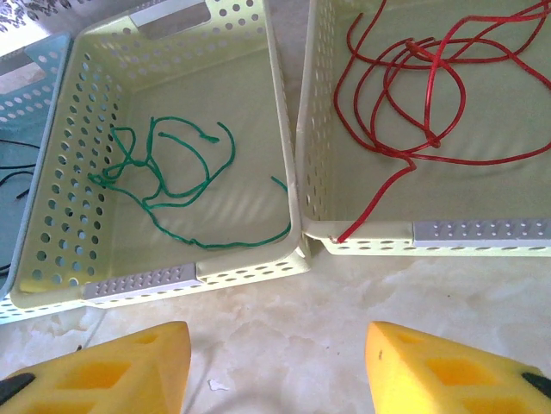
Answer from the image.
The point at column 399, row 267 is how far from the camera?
9.7 inches

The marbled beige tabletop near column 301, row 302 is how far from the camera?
10.1 inches

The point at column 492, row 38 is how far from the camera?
11.7 inches

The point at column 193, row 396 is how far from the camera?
9.8 inches

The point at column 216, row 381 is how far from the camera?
9.8 inches

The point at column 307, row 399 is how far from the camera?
8.9 inches

